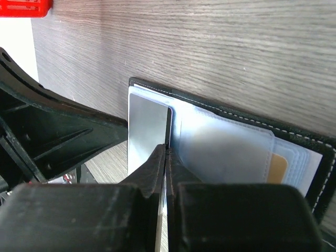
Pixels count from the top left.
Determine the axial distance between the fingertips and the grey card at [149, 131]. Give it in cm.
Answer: 2.0 cm
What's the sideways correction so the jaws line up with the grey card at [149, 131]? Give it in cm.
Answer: left by 1.2 cm
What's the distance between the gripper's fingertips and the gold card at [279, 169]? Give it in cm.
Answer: 7.7 cm
